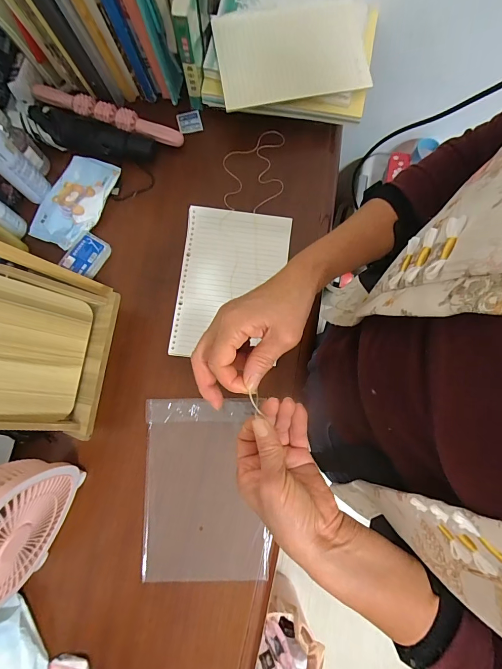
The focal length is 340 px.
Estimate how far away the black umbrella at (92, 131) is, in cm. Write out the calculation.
Endpoints: (16, 115), (153, 159)
Actual size ≈ 25.0 cm
Size in pixels = √((153 − 16)² + (159 − 115)²) = 144 px
Depth = focal length × actual size / size in pixels = 340 × 25.0 / 144 = 59.0 cm
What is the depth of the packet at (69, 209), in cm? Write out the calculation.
Endpoints: (96, 159), (55, 245)
Actual size ≈ 16.3 cm
Size in pixels = √((96 − 55)² + (245 − 159)²) = 95 px
Depth = focal length × actual size / size in pixels = 340 × 16.3 / 95 = 58.3 cm
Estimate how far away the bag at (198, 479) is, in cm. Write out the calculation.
Endpoints: (203, 399), (203, 582)
Actual size ≈ 27.9 cm
Size in pixels = 582 − 399 = 183 px
Depth = focal length × actual size / size in pixels = 340 × 27.9 / 183 = 51.8 cm
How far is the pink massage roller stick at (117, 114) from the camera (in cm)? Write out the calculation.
Endpoints: (33, 86), (184, 140)
Actual size ≈ 28.5 cm
Size in pixels = √((184 − 33)² + (140 − 86)²) = 160 px
Depth = focal length × actual size / size in pixels = 340 × 28.5 / 160 = 60.6 cm
